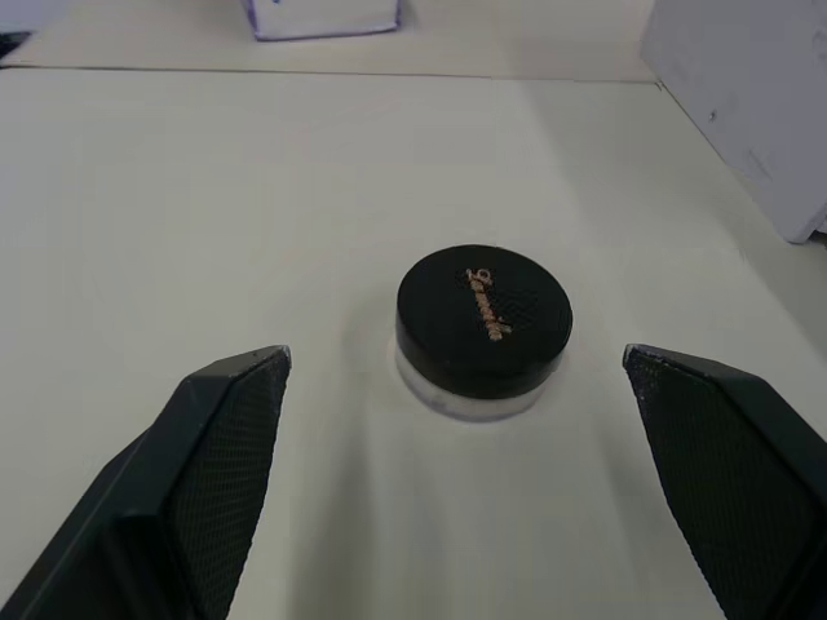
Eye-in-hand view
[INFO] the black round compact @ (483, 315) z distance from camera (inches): 5.9
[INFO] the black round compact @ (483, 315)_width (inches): 2.0
